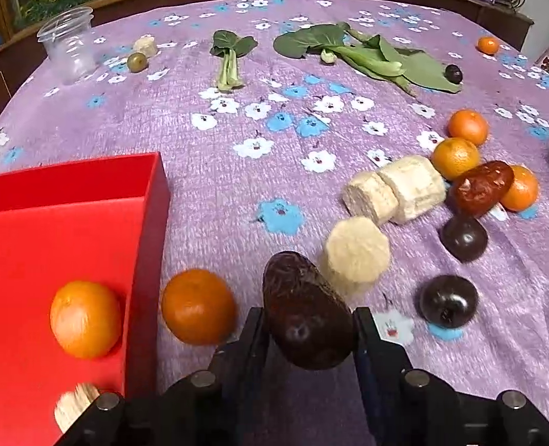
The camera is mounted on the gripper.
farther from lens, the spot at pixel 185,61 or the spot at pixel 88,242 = The spot at pixel 185,61.
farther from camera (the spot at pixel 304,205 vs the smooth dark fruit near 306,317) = The spot at pixel 304,205.
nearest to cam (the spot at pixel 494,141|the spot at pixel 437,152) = The spot at pixel 437,152.
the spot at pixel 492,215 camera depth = 0.175 metres.
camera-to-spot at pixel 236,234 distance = 0.175 metres.
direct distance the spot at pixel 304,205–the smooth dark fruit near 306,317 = 0.099 metres.
